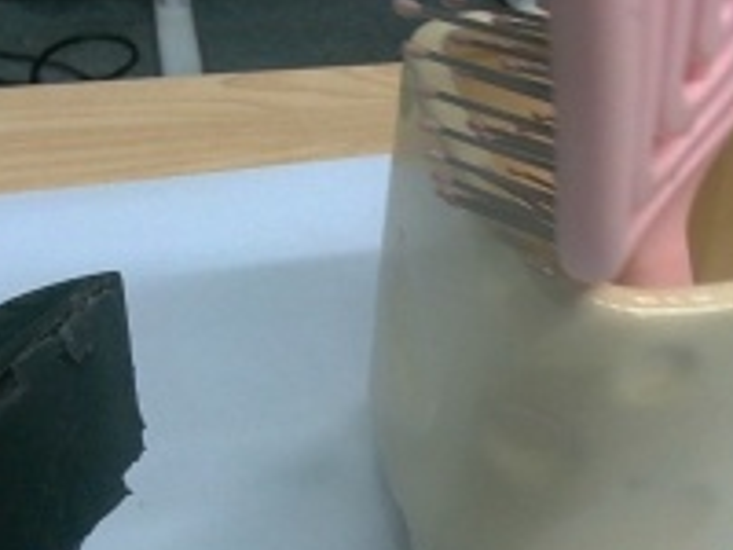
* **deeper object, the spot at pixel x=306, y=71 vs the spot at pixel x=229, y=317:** spot at pixel x=306, y=71
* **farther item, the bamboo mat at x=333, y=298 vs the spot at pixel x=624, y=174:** Not in the image.
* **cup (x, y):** x=646, y=445
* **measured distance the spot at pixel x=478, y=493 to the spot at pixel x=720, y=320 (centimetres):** 5.6
